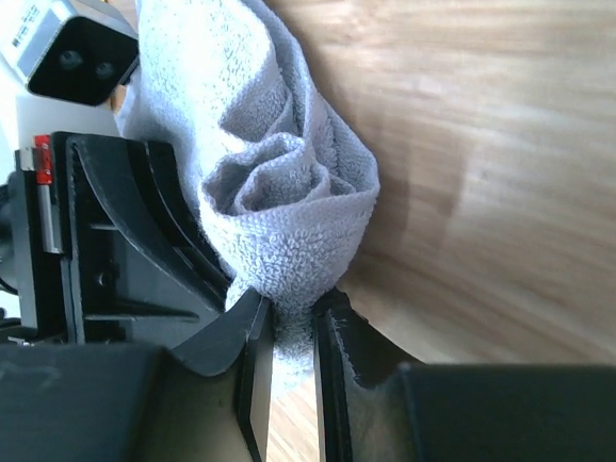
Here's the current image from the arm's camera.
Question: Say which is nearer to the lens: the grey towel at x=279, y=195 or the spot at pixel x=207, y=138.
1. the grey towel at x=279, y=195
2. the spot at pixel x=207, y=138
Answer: 1

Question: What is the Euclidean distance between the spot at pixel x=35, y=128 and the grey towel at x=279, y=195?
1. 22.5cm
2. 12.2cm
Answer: 2

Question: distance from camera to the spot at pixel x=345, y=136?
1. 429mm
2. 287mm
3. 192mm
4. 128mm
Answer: 4

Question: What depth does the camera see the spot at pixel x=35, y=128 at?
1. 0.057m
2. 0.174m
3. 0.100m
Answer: 2

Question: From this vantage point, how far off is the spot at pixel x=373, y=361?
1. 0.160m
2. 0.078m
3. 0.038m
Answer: 2

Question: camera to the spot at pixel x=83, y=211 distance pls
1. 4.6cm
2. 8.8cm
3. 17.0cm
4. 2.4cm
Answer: 3

